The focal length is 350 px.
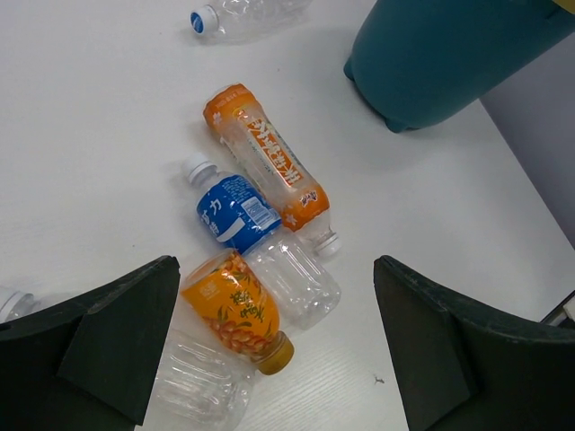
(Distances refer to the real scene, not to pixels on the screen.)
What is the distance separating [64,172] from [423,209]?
46.4 centimetres

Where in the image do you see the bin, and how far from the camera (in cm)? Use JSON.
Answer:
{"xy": [440, 54], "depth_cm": 43.4}

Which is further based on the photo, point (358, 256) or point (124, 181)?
point (358, 256)

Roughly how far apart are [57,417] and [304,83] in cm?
52.0

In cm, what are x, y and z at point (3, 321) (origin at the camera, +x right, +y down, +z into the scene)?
(-20.7, 7.3, 25.1)

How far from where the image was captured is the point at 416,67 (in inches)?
18.22

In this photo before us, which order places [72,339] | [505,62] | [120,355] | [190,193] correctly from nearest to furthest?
[72,339], [120,355], [190,193], [505,62]

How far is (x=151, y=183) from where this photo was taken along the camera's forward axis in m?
0.371

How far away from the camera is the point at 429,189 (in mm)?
555

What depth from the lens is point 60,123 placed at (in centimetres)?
35.6

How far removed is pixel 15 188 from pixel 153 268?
0.283 meters

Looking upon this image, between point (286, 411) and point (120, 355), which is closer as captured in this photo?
point (120, 355)

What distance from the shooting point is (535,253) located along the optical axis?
1.992 ft

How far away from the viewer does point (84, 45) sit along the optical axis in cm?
39.9

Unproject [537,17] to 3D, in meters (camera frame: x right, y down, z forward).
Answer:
(0.257, -0.211, 0.362)

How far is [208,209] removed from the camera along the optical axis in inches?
13.59

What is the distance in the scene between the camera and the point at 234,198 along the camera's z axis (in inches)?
13.33

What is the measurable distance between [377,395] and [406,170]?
32.8 centimetres
